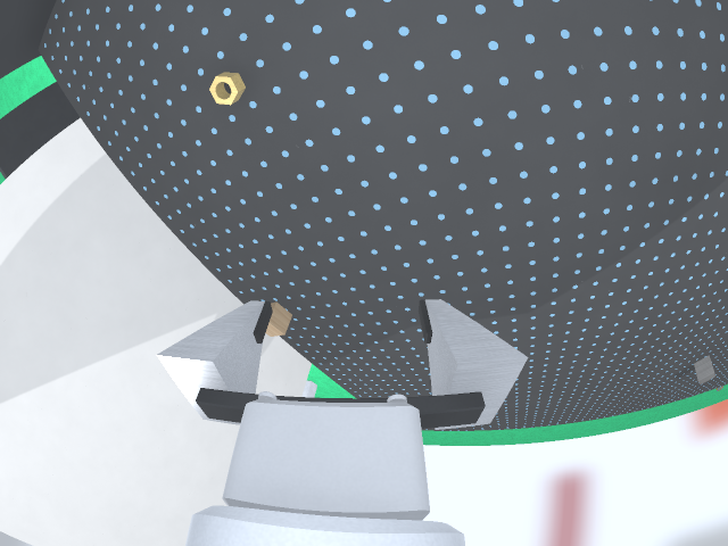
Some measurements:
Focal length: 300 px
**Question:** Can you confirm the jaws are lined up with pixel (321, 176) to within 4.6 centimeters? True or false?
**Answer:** True.

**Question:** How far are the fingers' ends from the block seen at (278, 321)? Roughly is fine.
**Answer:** About 18 centimeters.

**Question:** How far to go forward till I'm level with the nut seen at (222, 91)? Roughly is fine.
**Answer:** About 7 centimeters.

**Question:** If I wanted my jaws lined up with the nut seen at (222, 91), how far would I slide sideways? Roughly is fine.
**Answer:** 7 centimeters to the left.

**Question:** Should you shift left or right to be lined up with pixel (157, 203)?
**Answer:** Left.

